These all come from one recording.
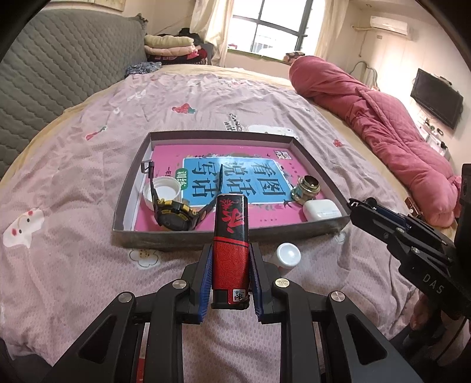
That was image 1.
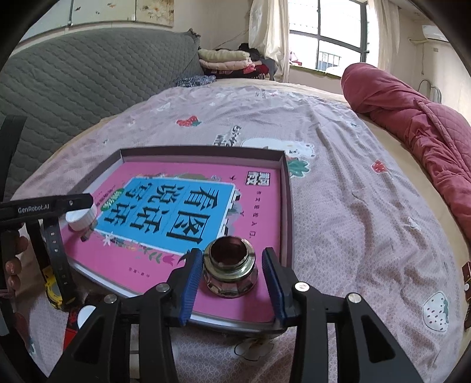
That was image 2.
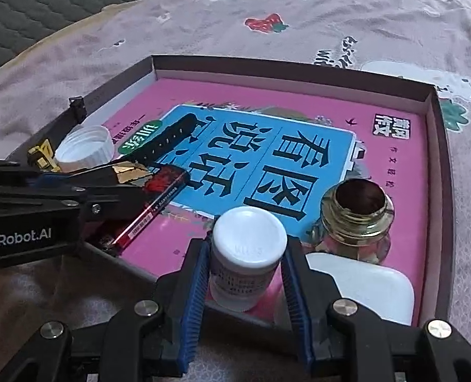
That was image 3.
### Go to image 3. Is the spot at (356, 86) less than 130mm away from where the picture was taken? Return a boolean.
False

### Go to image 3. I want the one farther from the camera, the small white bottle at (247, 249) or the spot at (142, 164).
The spot at (142, 164)

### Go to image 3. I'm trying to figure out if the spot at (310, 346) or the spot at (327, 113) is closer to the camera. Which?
The spot at (310, 346)

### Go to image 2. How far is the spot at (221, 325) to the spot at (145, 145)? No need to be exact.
389mm

